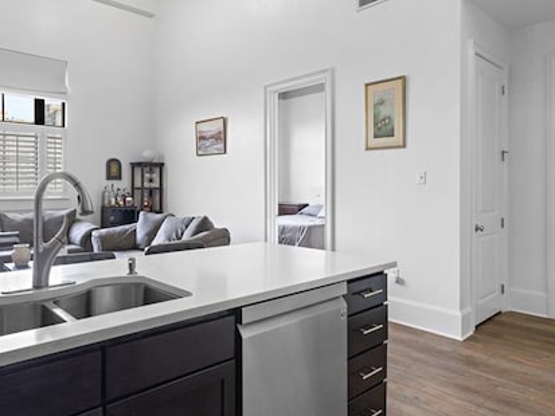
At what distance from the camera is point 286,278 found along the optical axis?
1628 millimetres

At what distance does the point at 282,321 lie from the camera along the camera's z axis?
1.50 meters

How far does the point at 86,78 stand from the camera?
6.10 metres

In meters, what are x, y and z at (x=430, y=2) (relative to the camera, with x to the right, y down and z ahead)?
(1.27, -1.74, 3.60)

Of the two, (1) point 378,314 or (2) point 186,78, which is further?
(2) point 186,78

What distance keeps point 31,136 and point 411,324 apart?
5.45 metres

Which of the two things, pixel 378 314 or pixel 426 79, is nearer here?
pixel 378 314

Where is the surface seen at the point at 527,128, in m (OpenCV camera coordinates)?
(2.34, -0.76, 4.18)

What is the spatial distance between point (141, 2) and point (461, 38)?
17.3 feet

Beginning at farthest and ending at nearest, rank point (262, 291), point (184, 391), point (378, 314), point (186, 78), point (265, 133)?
point (186, 78) → point (265, 133) → point (378, 314) → point (262, 291) → point (184, 391)

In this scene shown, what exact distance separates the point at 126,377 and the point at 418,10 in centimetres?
375

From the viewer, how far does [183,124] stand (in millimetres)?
6319

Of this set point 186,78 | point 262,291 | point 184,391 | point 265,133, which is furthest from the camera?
point 186,78

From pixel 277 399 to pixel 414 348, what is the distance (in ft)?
7.00

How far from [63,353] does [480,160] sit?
3.64m

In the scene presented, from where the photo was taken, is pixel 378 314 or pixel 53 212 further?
pixel 53 212

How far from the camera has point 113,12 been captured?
6362 mm

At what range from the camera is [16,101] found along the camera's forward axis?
5.51 metres

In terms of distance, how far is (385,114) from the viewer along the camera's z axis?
12.8 ft

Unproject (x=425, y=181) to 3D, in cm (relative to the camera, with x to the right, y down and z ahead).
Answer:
(124, -23, 369)

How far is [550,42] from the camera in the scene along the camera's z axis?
4000 mm

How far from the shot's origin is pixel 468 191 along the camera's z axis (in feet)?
11.7

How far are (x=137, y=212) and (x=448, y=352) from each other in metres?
4.76
